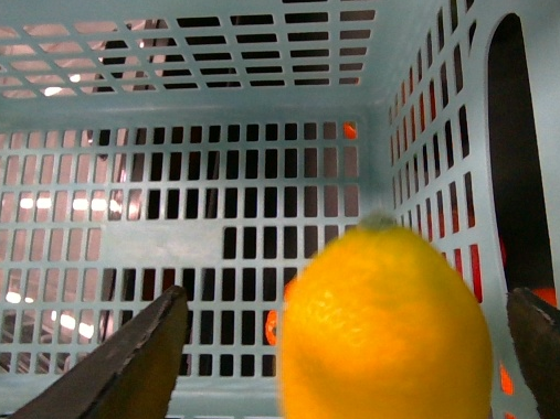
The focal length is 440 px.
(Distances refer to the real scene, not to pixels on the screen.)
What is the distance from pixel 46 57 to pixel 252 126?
0.447ft

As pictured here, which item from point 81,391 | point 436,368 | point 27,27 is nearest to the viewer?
point 81,391

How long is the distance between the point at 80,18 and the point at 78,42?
0.075 feet

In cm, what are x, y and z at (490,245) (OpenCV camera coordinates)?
(7.1, 1.2, 14.4)

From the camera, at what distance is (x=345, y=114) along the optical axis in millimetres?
316

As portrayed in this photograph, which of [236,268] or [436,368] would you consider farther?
[236,268]

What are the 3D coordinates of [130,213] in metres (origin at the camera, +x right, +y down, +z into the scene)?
(-0.107, 0.003, 0.324)

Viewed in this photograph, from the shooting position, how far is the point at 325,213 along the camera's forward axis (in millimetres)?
310

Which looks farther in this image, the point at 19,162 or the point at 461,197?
the point at 19,162

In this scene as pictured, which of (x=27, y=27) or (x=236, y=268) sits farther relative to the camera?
(x=236, y=268)

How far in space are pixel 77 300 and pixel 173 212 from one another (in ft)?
0.289

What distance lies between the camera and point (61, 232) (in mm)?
328

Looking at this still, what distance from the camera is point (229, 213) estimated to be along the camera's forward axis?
1.037ft

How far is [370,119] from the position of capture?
0.312 meters

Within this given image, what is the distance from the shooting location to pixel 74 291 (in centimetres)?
31.8

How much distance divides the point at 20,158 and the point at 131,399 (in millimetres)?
319

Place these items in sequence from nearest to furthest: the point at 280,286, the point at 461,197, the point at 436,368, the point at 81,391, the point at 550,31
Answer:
the point at 81,391, the point at 436,368, the point at 550,31, the point at 461,197, the point at 280,286

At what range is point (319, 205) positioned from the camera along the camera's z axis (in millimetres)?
307

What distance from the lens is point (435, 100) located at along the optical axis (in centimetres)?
20.6

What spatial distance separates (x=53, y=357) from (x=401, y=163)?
0.875 feet

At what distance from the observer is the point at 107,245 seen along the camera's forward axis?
31.6cm

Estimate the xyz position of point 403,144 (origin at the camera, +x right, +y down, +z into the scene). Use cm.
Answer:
(7.5, -3.9, 26.3)

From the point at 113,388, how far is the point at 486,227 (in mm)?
131
